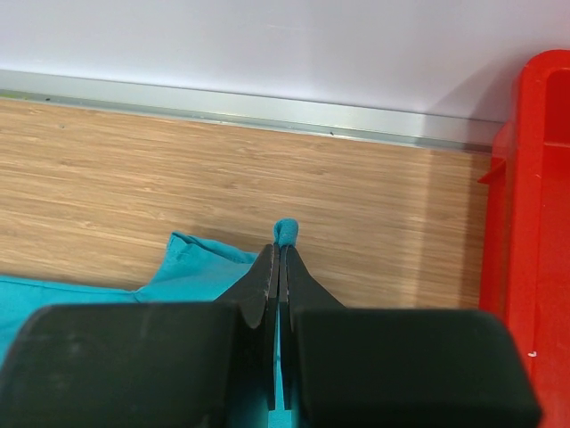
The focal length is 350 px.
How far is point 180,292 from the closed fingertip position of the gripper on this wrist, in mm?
130

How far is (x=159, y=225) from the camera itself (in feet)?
0.924

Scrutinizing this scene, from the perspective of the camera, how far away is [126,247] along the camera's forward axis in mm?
281

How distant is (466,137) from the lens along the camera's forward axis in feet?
0.942

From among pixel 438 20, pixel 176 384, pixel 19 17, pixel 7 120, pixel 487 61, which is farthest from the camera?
pixel 7 120

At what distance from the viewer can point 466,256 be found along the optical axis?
250mm

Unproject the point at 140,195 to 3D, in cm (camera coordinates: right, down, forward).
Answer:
(-12.2, -1.5, 28.9)

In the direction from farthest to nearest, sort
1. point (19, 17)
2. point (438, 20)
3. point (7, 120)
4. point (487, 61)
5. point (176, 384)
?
1. point (7, 120)
2. point (19, 17)
3. point (487, 61)
4. point (438, 20)
5. point (176, 384)

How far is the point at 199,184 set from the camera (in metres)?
0.286

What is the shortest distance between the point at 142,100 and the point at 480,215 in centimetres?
30.8

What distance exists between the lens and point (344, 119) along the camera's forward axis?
0.302 m

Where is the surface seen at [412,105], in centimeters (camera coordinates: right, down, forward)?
(10.5, -9.0, 28.9)

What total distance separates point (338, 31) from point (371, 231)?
0.139m

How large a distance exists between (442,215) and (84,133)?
31.0cm

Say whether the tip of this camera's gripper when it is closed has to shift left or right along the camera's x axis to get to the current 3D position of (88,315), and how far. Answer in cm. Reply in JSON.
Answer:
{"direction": "left", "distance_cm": 1.7}

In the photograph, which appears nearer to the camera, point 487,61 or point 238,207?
point 487,61

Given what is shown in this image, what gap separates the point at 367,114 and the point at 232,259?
0.167 meters

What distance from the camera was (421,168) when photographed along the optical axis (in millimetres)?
268

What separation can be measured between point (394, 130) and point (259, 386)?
0.891 ft

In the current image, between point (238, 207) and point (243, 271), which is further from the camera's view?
point (238, 207)

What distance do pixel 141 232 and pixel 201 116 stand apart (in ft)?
0.382

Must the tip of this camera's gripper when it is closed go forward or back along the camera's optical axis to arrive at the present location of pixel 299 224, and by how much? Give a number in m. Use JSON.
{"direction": "forward", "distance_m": 0.119}

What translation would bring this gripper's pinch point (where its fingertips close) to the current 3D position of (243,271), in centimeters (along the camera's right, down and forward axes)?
(-2.8, 2.3, 9.9)

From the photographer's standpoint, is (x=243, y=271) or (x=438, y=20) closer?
(x=438, y=20)

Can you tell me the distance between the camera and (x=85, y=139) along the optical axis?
0.308 meters

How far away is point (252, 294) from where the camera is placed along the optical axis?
90mm

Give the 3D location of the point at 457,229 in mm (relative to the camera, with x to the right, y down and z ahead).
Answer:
(125, 12, 255)
